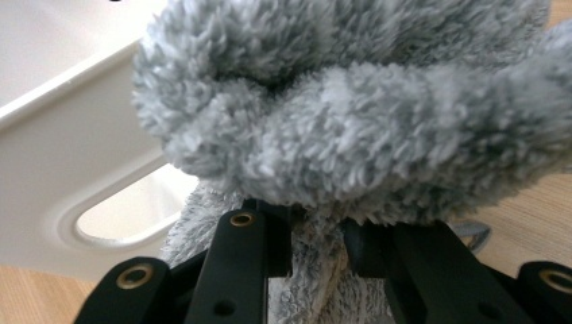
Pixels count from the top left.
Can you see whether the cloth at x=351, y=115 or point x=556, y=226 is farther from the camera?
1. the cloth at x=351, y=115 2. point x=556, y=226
2

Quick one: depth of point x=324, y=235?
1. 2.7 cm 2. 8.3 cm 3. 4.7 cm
2

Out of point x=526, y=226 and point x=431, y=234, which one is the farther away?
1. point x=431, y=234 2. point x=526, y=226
2

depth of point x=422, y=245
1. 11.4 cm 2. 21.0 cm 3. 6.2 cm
3

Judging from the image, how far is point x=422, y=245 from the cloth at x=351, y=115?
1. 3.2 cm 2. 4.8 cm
1

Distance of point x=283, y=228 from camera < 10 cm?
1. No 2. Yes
2

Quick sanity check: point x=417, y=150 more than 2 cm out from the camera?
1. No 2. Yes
2

